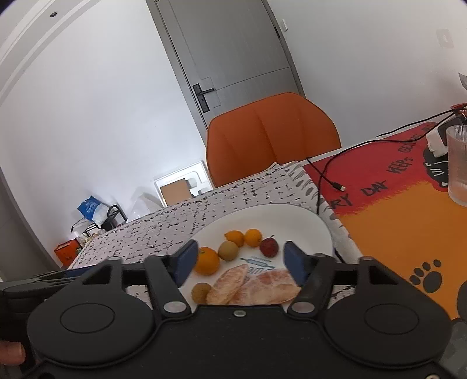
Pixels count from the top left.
**Let's figure out how wide the small red fruit at <270, 246> is.**
0.022 metres

**Report the depth value at the white plate at <284, 221>.**
0.294 metres

**Not the pixel distance, the real one: how far is the small red fruit at <270, 246> from the small orange fruit at <208, 262>?**
0.081 metres

